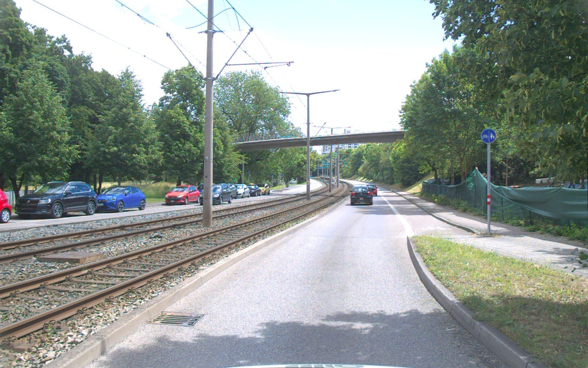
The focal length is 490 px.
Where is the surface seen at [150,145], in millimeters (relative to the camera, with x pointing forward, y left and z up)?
(38343, 11495, 2603)

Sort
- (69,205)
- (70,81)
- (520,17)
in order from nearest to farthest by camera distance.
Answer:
(520,17)
(69,205)
(70,81)

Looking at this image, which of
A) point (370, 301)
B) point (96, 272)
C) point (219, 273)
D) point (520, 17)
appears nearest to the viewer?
point (520, 17)

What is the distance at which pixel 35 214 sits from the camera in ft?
72.9

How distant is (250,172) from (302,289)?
202 feet

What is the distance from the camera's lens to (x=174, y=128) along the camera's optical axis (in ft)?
155

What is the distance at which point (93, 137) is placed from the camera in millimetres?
44291

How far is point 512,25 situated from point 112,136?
114ft

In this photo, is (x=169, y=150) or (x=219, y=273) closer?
(x=219, y=273)

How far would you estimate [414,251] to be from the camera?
10.6m

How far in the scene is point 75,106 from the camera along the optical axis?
4189cm

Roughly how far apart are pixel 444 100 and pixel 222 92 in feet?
165

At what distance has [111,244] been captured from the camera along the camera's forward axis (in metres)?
13.3

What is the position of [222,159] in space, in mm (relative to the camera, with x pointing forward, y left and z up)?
(58268, 8976, 2455)

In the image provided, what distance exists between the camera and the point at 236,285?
7.35 meters

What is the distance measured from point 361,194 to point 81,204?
20.0 m

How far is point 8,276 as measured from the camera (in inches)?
342

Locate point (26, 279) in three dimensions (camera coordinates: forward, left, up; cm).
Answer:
(852, 470, -161)

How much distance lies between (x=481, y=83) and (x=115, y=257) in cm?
781

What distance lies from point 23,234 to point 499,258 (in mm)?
12843

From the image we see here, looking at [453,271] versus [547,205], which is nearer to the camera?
[453,271]

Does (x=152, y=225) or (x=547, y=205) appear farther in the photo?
(x=152, y=225)

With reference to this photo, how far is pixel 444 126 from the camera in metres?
30.6
